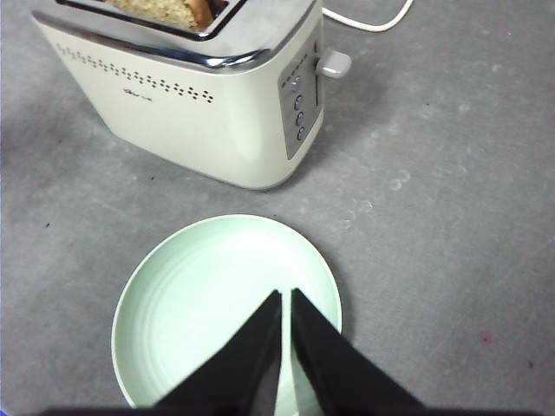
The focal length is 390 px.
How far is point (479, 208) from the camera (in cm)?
40.4
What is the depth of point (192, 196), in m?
0.441
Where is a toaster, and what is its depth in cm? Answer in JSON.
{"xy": [222, 99], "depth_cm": 30.7}
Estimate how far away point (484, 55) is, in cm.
51.9
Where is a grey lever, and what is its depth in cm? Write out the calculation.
Pixel: (334, 64)
Edges: (319, 59), (348, 70)
Size in pixels = sqrt((348 - 319)^2 + (70 - 59)^2) = 31 px
Real size ≈ 2.8 cm
Depth = focal length * real size / size in pixels = 390 * 2.8 / 31 = 35.2 cm
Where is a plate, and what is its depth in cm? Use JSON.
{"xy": [199, 285], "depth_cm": 38.2}
